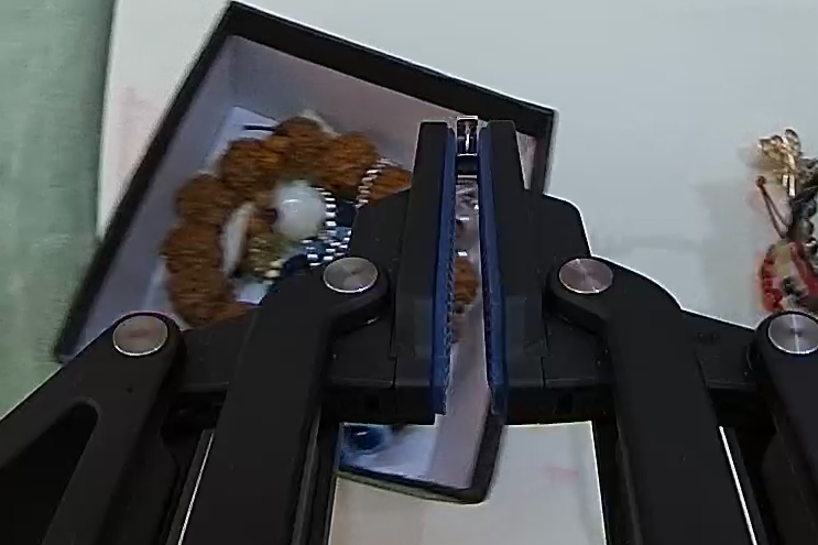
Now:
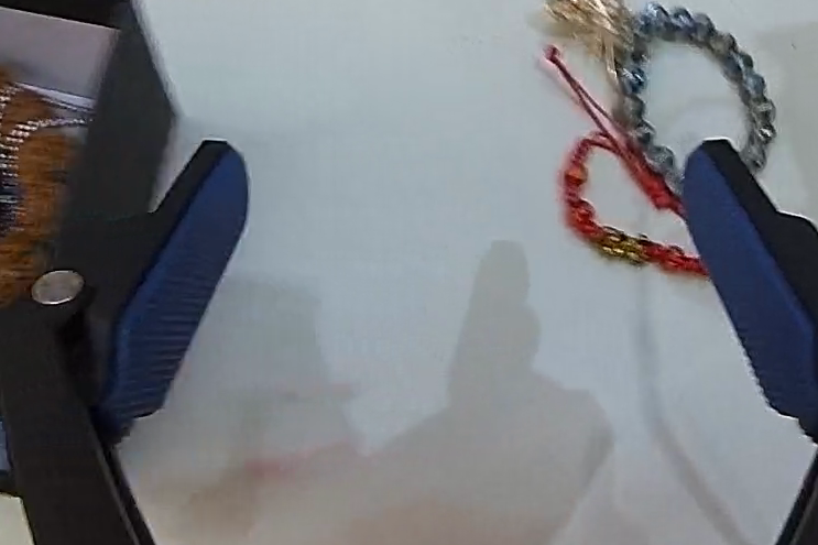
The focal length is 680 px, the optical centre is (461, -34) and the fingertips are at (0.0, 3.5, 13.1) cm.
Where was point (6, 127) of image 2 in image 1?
[371, 194]
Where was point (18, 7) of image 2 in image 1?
[386, 85]
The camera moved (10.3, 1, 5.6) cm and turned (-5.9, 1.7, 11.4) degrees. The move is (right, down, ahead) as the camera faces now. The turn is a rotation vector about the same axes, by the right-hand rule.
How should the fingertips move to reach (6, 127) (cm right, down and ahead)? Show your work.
Same point in image 1: (371, 194)
Lens distortion: too large to triangulate
Depth: about 14.8 cm
Right of the camera: about -12.2 cm
Down from the camera: about 4.3 cm
Offset = (right, down, depth) - fingertips = (-12.2, 4.3, 14.8) - (0.0, 3.5, 13.1) = (-12.2, 0.8, 1.7) cm
Between the fingers? no
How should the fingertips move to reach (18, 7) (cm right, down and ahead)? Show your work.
Same point in image 1: (386, 85)
Lens distortion: too large to triangulate
Depth: about 14.8 cm
Right of the camera: about -11.4 cm
Down from the camera: about 1.0 cm
Offset = (right, down, depth) - fingertips = (-11.4, 1.0, 14.8) - (0.0, 3.5, 13.1) = (-11.4, -2.5, 1.7) cm
Between the fingers? no
